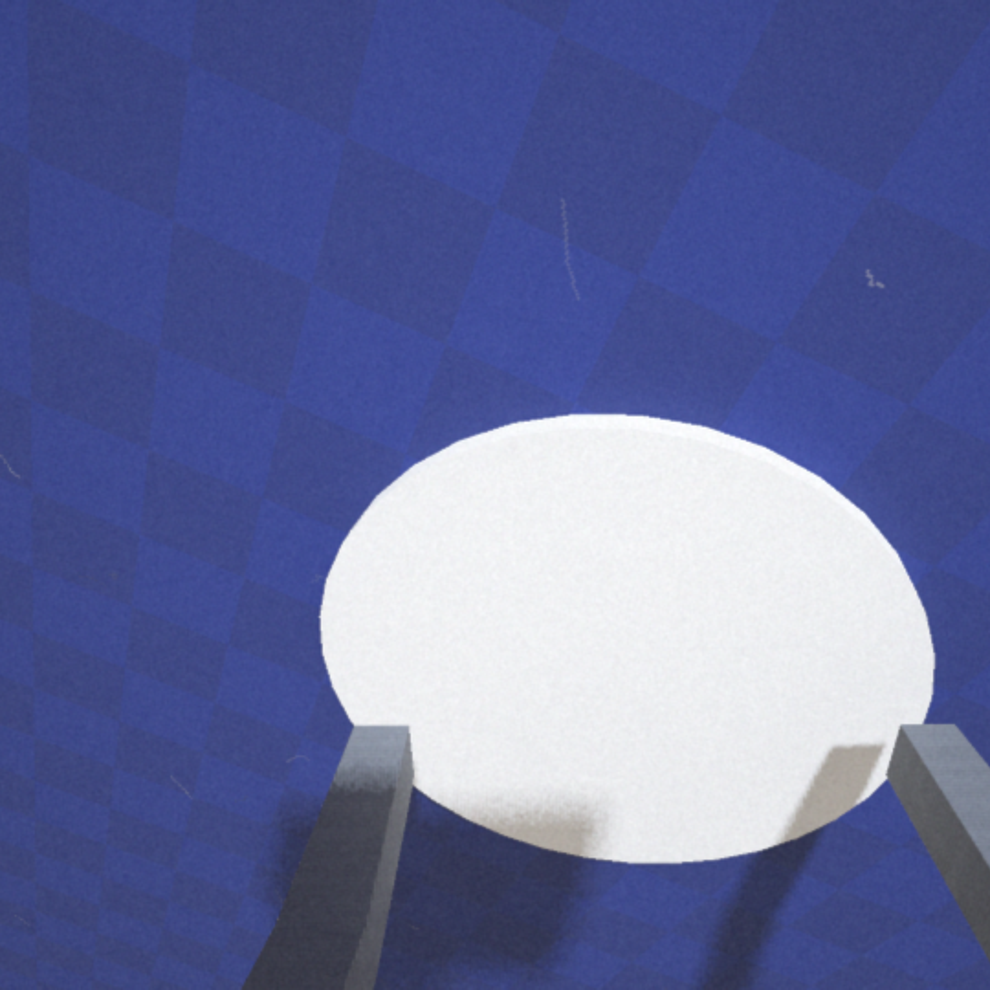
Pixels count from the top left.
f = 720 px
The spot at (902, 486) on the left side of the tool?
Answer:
No
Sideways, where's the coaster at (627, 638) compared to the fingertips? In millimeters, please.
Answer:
Left 2 mm
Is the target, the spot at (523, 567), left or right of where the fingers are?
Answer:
Left
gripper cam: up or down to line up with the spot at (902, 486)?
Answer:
Up
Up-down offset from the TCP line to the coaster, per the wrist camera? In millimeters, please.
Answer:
Up 8 mm
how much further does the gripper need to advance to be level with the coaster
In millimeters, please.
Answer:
16 mm
